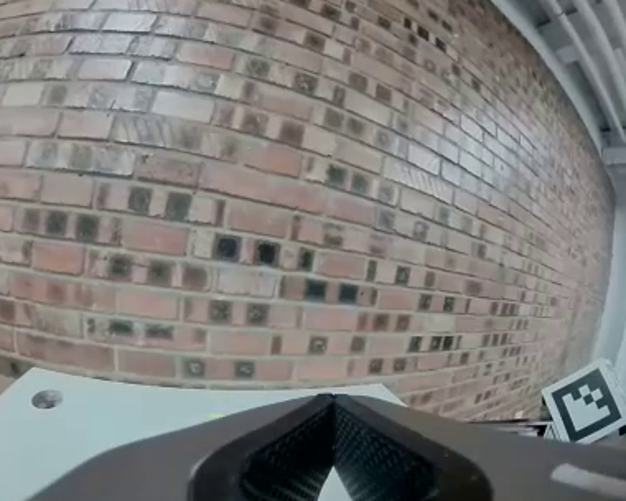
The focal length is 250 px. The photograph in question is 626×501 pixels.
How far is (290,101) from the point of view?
0.475 metres

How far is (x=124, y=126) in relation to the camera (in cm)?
37.5

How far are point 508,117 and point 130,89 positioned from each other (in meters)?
1.131

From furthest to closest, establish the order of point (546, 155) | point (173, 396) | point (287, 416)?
point (546, 155), point (173, 396), point (287, 416)

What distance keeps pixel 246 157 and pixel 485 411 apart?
4.084ft

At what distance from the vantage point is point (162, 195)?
1.334 ft

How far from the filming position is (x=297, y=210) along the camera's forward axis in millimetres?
491

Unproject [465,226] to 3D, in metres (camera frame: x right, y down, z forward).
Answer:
(0.442, -0.078, 0.656)

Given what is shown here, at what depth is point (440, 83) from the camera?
610 millimetres

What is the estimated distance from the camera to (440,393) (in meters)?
0.667

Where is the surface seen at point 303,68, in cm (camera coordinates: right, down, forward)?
(-2.3, -39.0, 47.9)

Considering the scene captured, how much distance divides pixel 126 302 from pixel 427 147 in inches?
29.82

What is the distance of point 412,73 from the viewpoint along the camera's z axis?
57.5cm

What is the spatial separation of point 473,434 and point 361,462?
1.68 inches

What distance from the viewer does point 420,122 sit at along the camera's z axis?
587 mm

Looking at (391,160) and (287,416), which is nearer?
(287,416)

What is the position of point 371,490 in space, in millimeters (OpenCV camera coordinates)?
(21, 87, 65)

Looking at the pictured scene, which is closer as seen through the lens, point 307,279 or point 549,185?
point 307,279

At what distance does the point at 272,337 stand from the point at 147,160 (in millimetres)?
409

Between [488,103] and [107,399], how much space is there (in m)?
1.285

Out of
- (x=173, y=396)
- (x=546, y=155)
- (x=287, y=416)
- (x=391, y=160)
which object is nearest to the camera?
(x=287, y=416)

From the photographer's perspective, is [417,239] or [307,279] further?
[417,239]

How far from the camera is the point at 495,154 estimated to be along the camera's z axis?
2.298 feet
